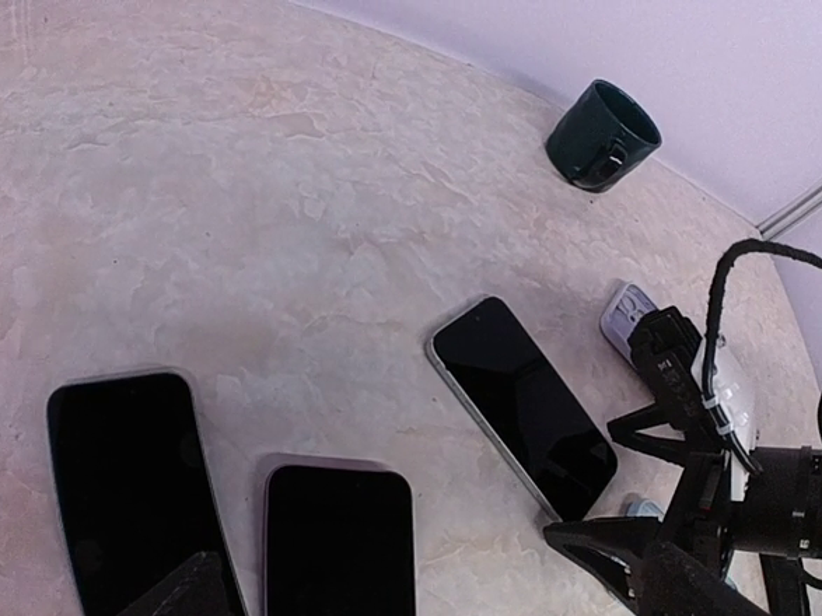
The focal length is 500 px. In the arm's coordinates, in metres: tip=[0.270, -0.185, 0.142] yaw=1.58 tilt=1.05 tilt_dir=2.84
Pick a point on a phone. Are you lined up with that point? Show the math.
Phone: at (486, 356)
Where the gripper would land if it went straight down: (297, 583)
Offset right in the image: about 0.105 m
Offset up in the image: about 0.135 m
Image right, in the arm's axes = (cos(yaw), sin(yaw)) = (cos(1.58), sin(1.58)) = (-0.009, 1.000)
Image up, in the arm's axes = (-sin(yaw), cos(yaw)) = (-1.000, -0.009)
Move = offset right * image right + offset up * image up = 0.105 * (-0.009, 1.000) + 0.135 * (-1.000, -0.009) = (-0.136, 0.104) m
Goal = tip + move = (0.270, -0.185) + (-0.136, 0.104) = (0.134, -0.081) m
Distance to move = sqrt((-0.136)^2 + 0.104^2) = 0.171 m
Lined up (within 0.02 m)? 0.171 >= 0.02, so no
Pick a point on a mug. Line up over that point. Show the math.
Mug: at (604, 136)
Where the gripper would land if it went straight down: (297, 583)
Offset right in the image: about 0.212 m
Offset up in the image: about 0.347 m
Image right, in the arm's axes = (cos(yaw), sin(yaw)) = (cos(1.58), sin(1.58)) = (-0.009, 1.000)
Image up, in the arm's axes = (-sin(yaw), cos(yaw)) = (-1.000, -0.009)
Move = offset right * image right + offset up * image up = 0.212 * (-0.009, 1.000) + 0.347 * (-1.000, -0.009) = (-0.349, 0.209) m
Goal = tip + move = (0.270, -0.185) + (-0.349, 0.209) = (-0.079, 0.024) m
Distance to move = sqrt((-0.349)^2 + 0.209^2) = 0.407 m
Lined up before the move (within 0.02 m)? 0.407 >= 0.02, so no
